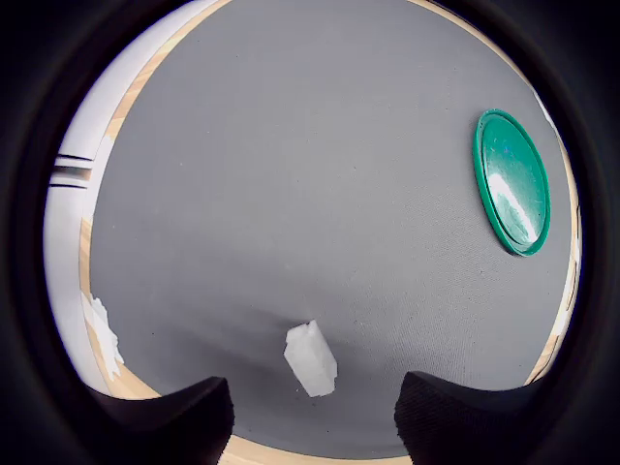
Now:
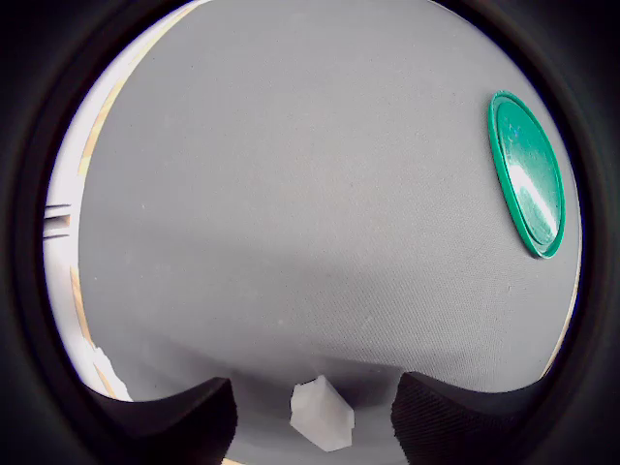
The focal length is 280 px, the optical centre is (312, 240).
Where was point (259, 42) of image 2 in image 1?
[297, 48]
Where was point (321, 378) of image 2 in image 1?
[313, 322]
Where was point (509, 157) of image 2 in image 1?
[488, 165]
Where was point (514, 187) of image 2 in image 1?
[490, 189]
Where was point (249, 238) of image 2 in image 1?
[273, 197]
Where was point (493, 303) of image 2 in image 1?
[465, 282]
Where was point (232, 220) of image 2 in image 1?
[262, 182]
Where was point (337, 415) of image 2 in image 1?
[324, 356]
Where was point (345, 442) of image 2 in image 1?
[329, 385]
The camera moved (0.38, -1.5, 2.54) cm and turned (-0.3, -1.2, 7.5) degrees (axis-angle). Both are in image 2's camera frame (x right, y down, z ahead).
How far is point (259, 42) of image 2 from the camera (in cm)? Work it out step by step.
Same point in image 1: (297, 48)
Lens distortion: too large to triangulate
Depth by eye ≈ 8.0 cm
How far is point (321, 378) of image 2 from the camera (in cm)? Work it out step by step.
Same point in image 1: (313, 322)
Lens distortion: too large to triangulate
Depth by eye ≈ 8.1 cm
